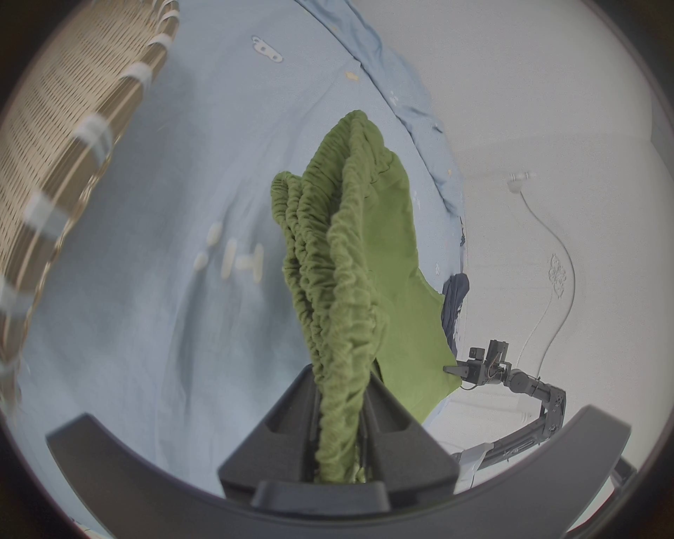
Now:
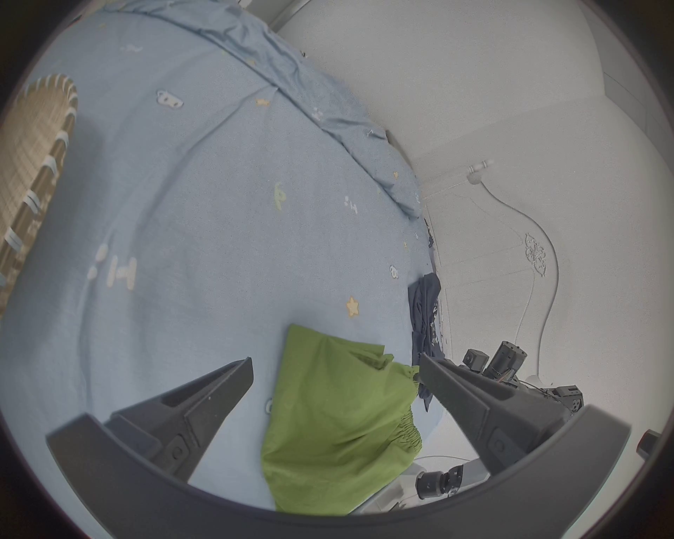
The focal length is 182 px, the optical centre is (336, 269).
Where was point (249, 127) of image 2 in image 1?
[346, 104]
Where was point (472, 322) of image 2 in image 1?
[486, 326]
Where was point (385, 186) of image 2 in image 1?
[437, 182]
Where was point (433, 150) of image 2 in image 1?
[476, 148]
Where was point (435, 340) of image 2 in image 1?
[453, 336]
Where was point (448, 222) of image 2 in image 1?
[482, 225]
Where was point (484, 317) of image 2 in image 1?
[499, 323]
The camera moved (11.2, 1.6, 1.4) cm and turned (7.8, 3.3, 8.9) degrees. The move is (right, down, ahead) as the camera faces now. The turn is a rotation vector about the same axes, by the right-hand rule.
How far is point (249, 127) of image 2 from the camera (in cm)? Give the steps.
In image 1: (346, 104)
Lens distortion: too large to triangulate
Depth by eye ≈ 24.3 cm
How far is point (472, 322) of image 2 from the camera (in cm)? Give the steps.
In image 1: (486, 326)
Lens distortion: too large to triangulate
Depth by eye ≈ 73.6 cm
